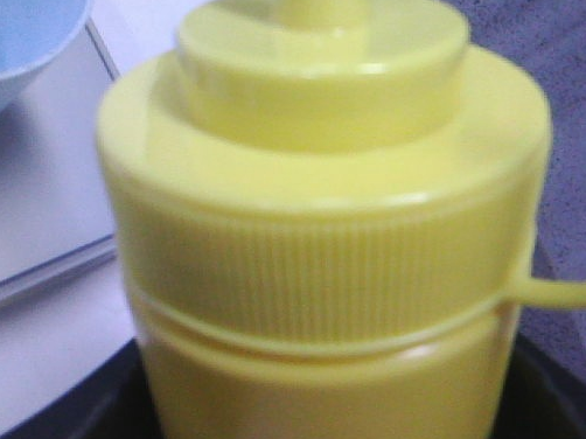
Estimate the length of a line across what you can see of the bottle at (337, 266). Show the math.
True size: about 7.7 cm
Endpoints: (146, 65), (489, 426)
Apparent size = sqrt((489 - 146)^2 + (426 - 65)^2) = 498 px
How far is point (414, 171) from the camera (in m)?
0.06
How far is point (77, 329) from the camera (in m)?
0.24
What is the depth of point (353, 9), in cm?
7.2
